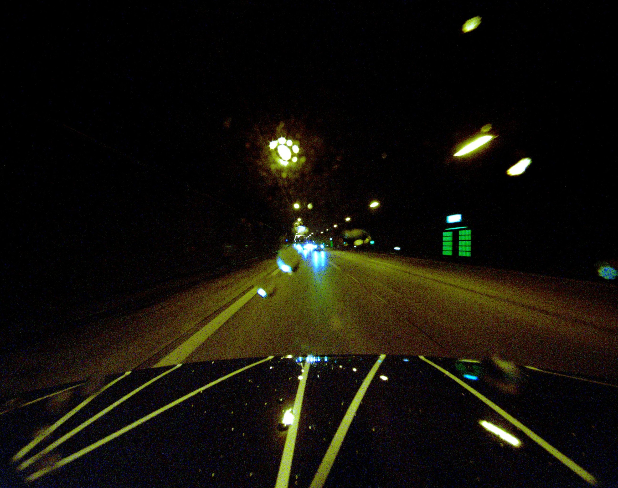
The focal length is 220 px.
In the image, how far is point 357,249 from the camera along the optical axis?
4122 cm

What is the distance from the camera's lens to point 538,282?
7.59 m

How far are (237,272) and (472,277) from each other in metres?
12.3

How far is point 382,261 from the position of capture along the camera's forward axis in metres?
17.1

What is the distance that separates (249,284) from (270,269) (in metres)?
5.51

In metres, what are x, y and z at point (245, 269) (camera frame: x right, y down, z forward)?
(-4.58, 1.60, 15.31)

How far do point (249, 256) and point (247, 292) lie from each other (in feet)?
43.9

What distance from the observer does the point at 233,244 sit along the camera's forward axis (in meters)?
16.0

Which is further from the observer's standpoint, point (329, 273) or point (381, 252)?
point (381, 252)

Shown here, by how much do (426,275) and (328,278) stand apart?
14.9 feet

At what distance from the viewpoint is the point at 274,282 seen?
31.5 ft

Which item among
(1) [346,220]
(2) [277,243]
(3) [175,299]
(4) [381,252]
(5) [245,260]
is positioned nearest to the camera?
(3) [175,299]

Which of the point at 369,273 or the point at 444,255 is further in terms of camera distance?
the point at 444,255

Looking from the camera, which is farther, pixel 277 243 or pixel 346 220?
pixel 277 243

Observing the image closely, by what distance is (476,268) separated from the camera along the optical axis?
37.2 feet

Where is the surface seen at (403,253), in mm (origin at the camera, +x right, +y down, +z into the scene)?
(10029, 811, 23464)

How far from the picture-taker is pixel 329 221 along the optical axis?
3387 cm

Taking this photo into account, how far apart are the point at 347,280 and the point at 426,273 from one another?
4.18 meters

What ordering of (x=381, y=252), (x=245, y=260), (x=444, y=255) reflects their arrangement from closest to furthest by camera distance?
(x=444, y=255) → (x=245, y=260) → (x=381, y=252)

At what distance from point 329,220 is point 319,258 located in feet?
38.1

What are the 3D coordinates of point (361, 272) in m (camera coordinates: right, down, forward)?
(2.71, 1.40, 11.42)

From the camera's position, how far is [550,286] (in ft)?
23.0

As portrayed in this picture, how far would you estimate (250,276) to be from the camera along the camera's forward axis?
11.6 meters
